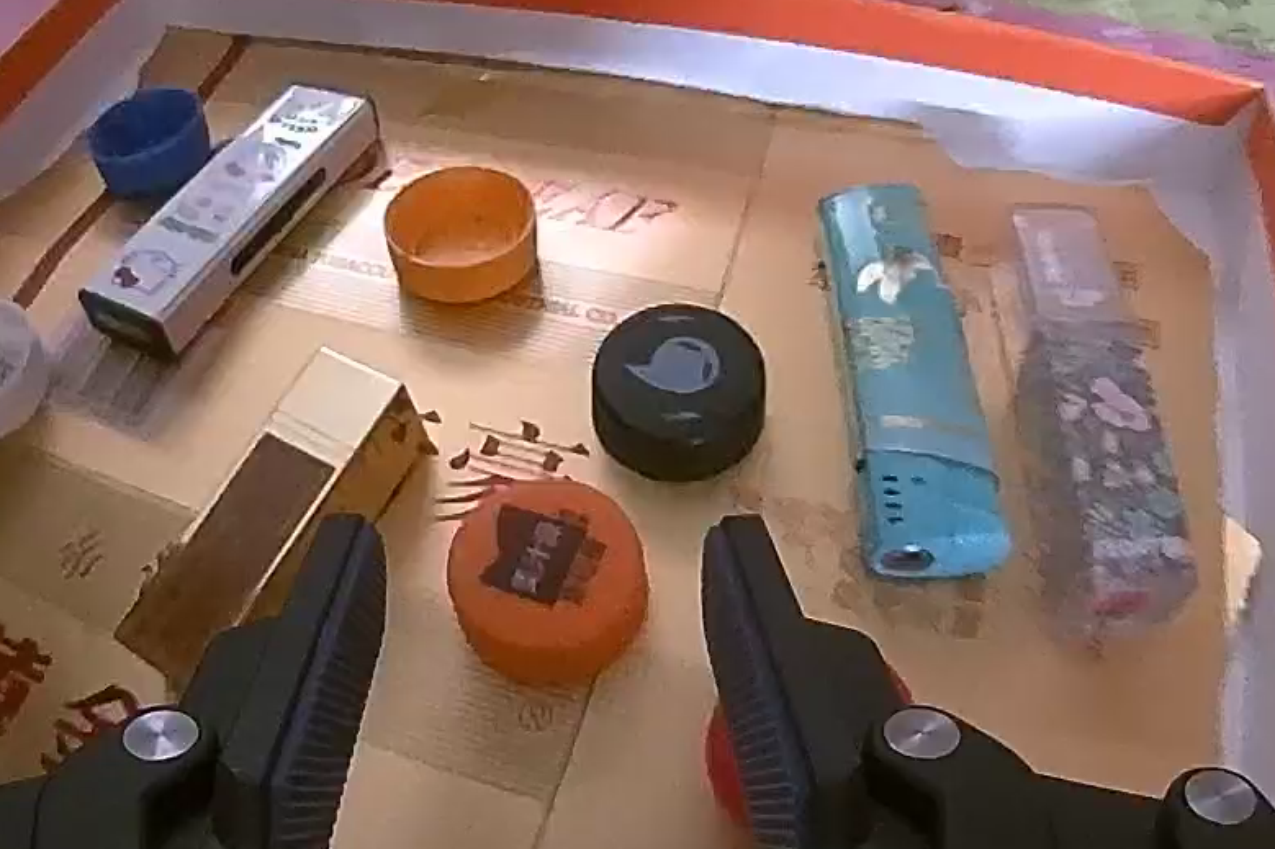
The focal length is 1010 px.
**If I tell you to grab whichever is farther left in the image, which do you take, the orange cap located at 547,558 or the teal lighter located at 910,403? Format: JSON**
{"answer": "the orange cap"}

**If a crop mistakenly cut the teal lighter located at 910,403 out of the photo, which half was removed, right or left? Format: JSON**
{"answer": "right"}

